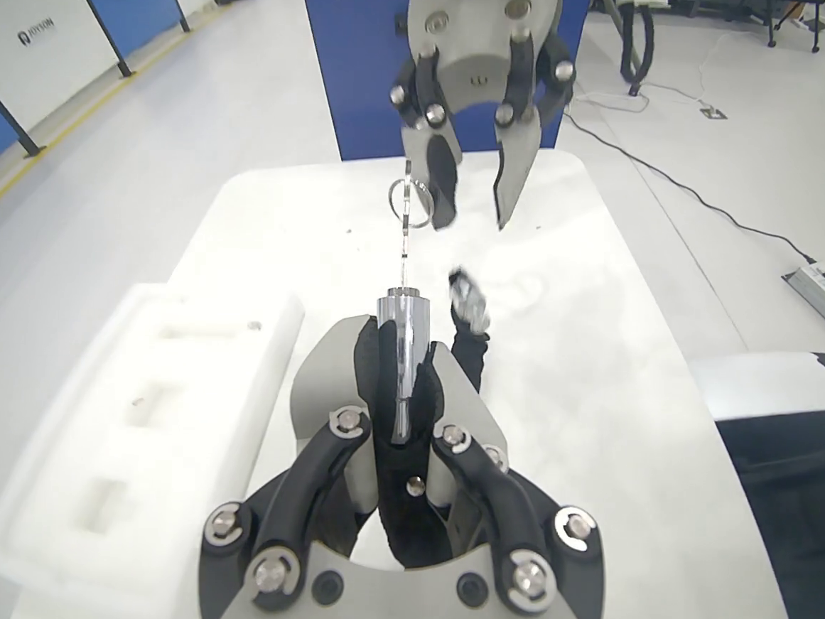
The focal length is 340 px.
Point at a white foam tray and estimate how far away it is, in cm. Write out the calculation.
Position in the image: (155, 428)
Endpoints: (67, 600), (222, 299)
Apparent size = √((222 - 67)² + (600 - 299)²) = 339 px
Real size ≈ 28.4 cm
Distance from the camera = focal length · real size / apparent size = 340 · 28.4 / 339 = 28.5 cm
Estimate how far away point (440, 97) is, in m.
0.168
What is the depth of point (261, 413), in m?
0.318
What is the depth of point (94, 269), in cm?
142.6
